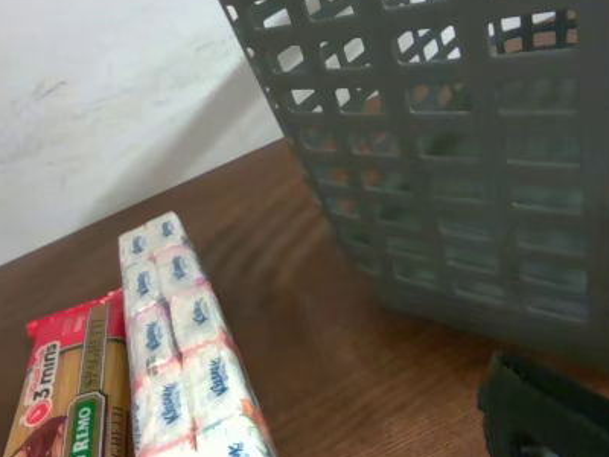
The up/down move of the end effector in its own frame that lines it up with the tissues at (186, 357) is 11.6 cm down.
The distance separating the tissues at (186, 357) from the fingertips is 17.7 cm.
